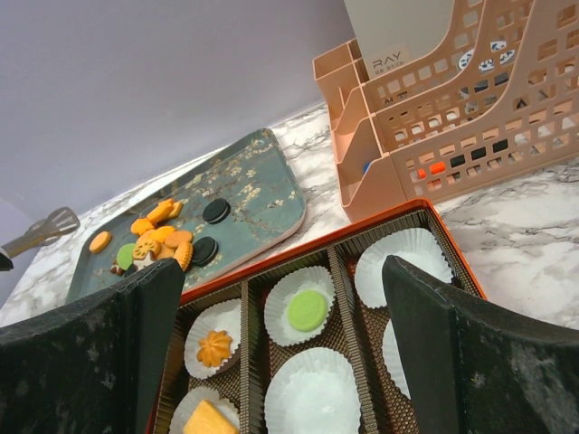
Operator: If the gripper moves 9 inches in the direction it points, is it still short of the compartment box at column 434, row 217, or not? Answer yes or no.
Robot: no
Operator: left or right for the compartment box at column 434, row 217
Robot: right
